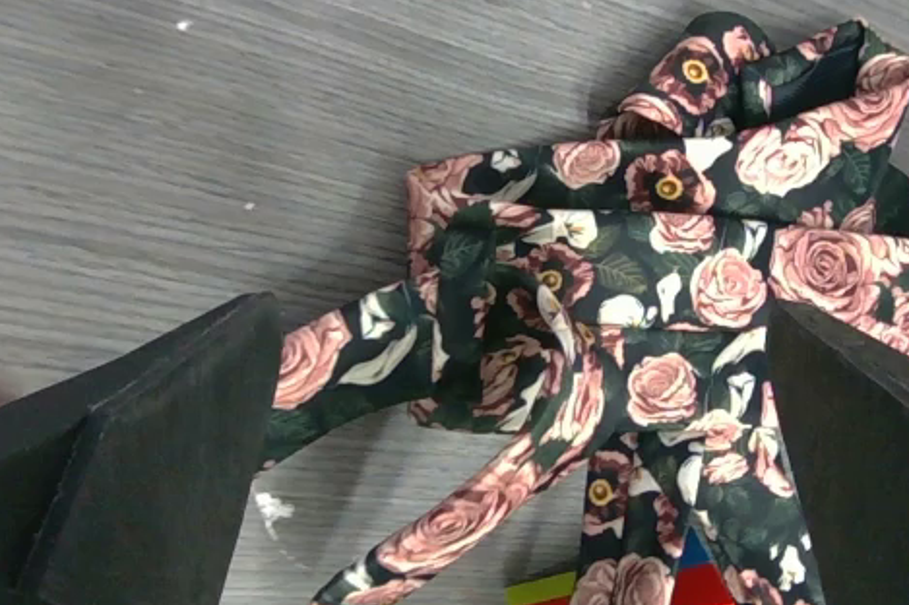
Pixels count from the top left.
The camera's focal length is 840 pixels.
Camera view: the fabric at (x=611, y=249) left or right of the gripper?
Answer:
right
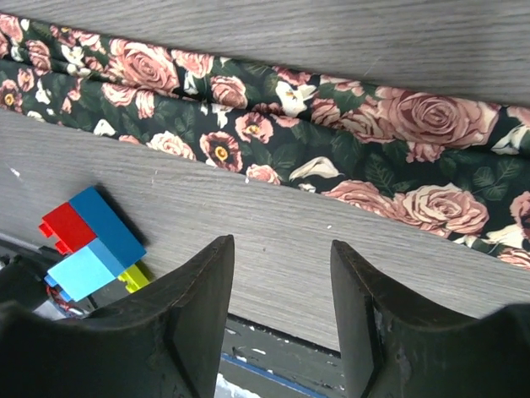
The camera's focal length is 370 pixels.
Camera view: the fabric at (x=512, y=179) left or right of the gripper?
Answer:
right
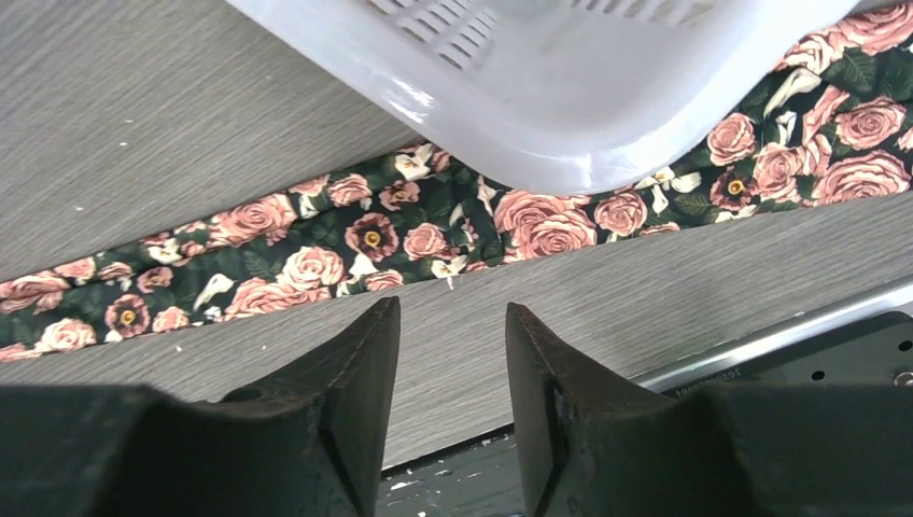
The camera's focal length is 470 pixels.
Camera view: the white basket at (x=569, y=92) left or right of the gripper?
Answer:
right
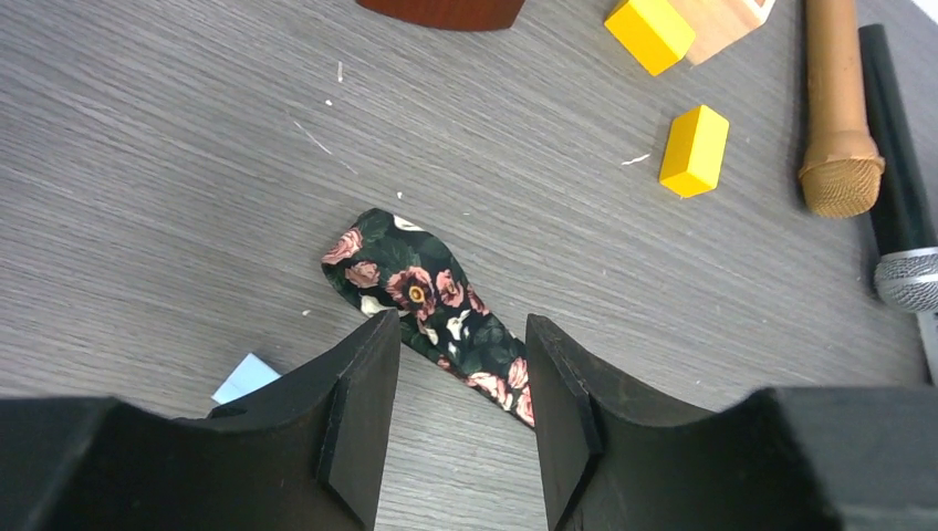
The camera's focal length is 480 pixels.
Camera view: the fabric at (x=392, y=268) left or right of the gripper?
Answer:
left
